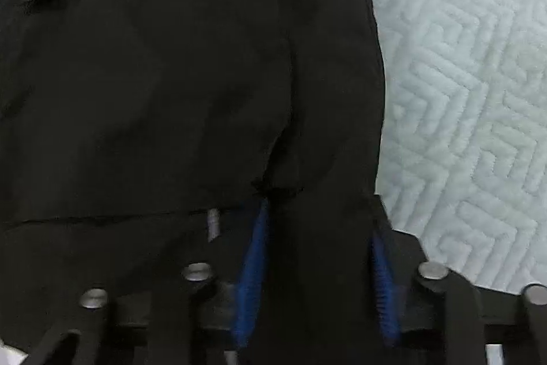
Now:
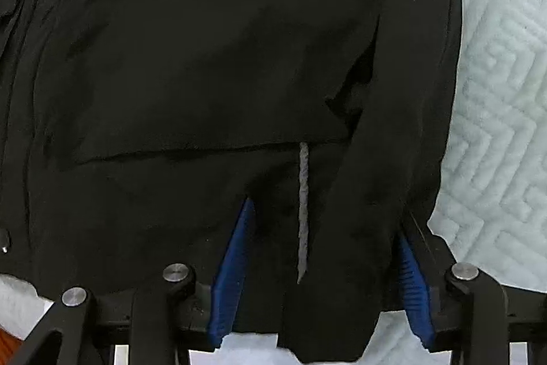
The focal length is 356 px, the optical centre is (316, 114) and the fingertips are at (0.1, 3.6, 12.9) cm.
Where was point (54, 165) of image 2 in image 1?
[0, 220]
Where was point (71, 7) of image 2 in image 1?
[1, 70]
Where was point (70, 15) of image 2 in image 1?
[1, 79]
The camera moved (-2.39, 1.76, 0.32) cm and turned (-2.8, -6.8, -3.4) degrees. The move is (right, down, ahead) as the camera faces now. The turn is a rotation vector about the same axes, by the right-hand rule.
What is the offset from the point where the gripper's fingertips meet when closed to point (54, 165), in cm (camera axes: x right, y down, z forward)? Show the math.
Same point in image 1: (0, 220)
Lens distortion: too large to triangulate
Depth ≈ 15.0 cm
Right of the camera ≈ -14.0 cm
Down from the camera ≈ 2.7 cm
Offset = (right, down, depth) − fingertips = (-14.0, 2.7, 15.0) − (0.1, 3.6, 12.9) = (-14.1, -0.9, 2.1) cm
Between the fingers? no
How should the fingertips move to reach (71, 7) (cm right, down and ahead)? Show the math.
Same point in image 1: (1, 70)
Lens distortion: too large to triangulate
Depth ≈ 17.1 cm
Right of the camera ≈ -14.9 cm
Down from the camera ≈ -6.5 cm
Offset = (right, down, depth) − fingertips = (-14.9, -6.5, 17.1) − (0.1, 3.6, 12.9) = (-15.0, -10.1, 4.2) cm
Between the fingers? no
